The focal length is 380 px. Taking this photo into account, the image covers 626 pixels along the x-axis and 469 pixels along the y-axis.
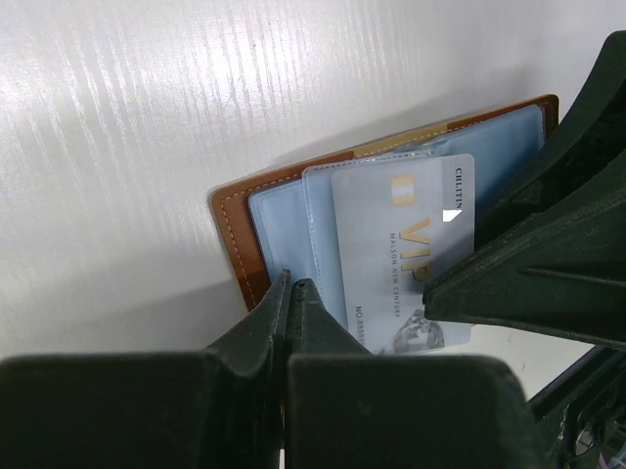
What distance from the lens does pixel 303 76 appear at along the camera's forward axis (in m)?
0.146

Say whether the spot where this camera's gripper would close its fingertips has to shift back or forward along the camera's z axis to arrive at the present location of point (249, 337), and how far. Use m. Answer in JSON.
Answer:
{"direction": "back", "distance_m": 0.062}

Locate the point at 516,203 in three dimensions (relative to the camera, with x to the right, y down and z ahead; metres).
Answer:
(0.080, -0.014, 0.151)

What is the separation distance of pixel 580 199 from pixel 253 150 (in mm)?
112

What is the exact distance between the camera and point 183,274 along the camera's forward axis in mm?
138

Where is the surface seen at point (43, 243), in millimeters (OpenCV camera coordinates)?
(-82, 1, 115)

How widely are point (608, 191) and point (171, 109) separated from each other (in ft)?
0.459

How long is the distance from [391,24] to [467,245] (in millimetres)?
98

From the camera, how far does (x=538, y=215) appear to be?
5.12 inches

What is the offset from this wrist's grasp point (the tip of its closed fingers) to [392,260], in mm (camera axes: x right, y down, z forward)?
(37, -10, 1)

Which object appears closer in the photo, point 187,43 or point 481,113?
point 187,43

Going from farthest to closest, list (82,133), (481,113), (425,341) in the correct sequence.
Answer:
(481,113) > (425,341) > (82,133)

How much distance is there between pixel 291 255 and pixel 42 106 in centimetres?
9.1

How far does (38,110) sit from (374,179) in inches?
4.16

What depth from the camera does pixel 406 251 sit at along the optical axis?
5.87 inches

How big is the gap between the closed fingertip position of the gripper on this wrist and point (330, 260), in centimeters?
1.6

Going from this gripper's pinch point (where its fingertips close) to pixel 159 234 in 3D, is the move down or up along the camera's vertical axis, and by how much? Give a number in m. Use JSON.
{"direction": "up", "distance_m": 0.020}

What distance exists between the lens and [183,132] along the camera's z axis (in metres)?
0.128

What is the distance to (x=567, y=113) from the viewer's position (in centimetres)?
15.1

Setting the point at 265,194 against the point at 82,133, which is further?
the point at 265,194

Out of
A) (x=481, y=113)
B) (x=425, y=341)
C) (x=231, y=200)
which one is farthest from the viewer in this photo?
(x=481, y=113)

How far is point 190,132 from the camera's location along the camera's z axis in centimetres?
12.9

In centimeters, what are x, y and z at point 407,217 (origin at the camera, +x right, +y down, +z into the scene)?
(3.4, -0.8, 14.4)

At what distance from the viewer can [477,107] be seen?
197 mm

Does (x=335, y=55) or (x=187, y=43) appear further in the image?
(x=335, y=55)

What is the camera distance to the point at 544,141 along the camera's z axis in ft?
0.551

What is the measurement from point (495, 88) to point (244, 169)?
0.477 feet
